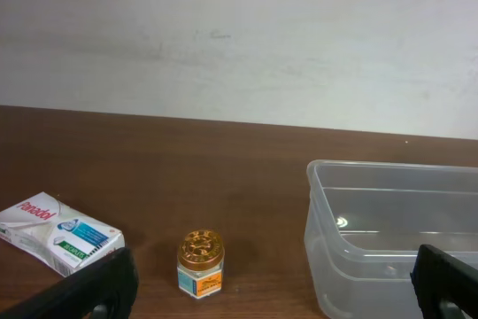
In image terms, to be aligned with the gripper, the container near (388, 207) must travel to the left.
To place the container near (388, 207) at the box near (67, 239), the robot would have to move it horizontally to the left in the image.
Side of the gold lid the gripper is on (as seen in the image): right
